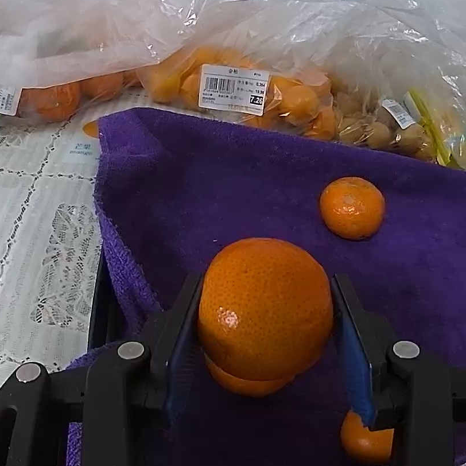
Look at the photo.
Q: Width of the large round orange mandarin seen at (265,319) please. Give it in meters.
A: About 0.038 m, judging by the image.
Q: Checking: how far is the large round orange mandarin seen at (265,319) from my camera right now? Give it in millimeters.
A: The camera is 89 mm from the large round orange mandarin seen at (265,319).
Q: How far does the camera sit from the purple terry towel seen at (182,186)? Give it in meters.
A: Around 0.208 m.
